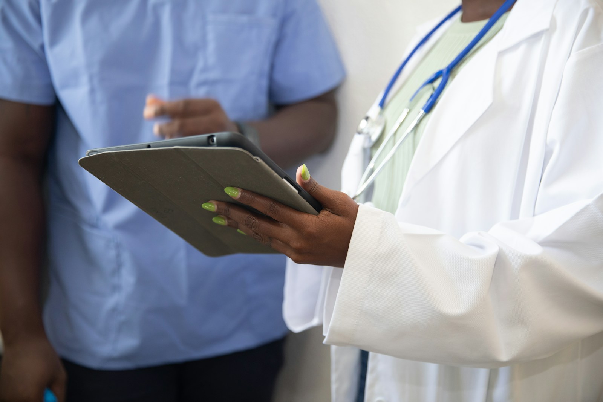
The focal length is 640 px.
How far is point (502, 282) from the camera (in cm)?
58.4
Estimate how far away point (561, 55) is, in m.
0.613
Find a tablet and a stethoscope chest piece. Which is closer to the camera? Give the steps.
Tablet: at (196, 185), depth ~ 56.8 cm
Stethoscope chest piece: at (372, 127), depth ~ 79.4 cm
Depths: 56.8 < 79.4
Closer to the camera: tablet
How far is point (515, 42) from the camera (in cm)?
65.6
